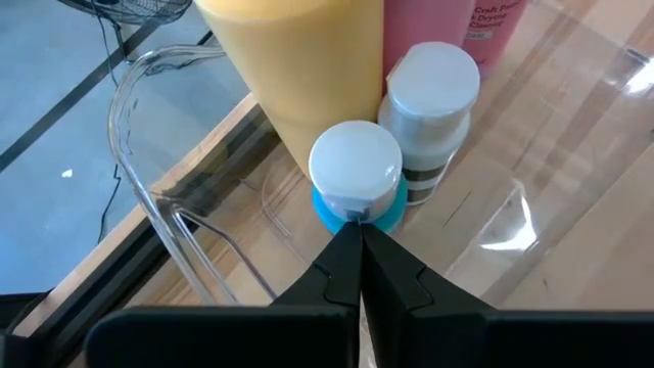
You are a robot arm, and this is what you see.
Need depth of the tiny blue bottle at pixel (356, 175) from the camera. 0.094 m
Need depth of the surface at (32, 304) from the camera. 0.194 m
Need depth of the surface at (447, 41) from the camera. 0.142 m
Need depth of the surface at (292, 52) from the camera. 0.090 m
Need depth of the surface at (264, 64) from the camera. 0.098 m
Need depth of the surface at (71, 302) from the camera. 0.186 m
